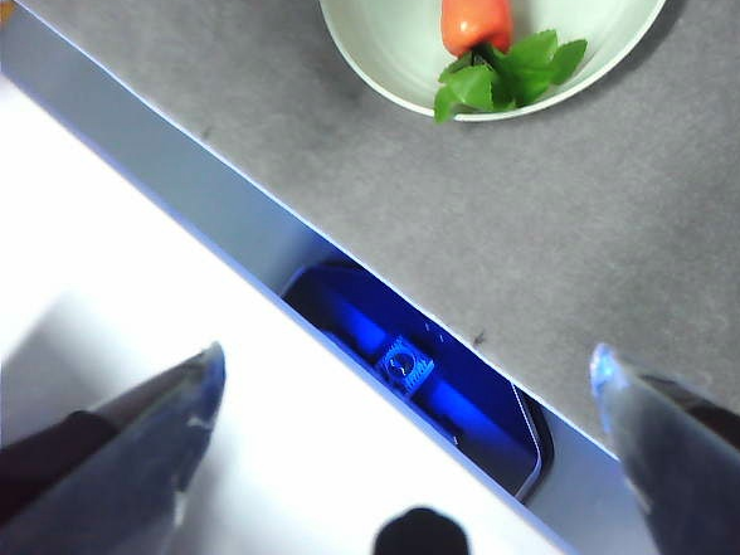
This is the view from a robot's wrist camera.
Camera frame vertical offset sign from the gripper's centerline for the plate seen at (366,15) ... up
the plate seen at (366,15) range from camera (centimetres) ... 35.5
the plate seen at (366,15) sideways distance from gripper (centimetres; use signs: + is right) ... -2.8
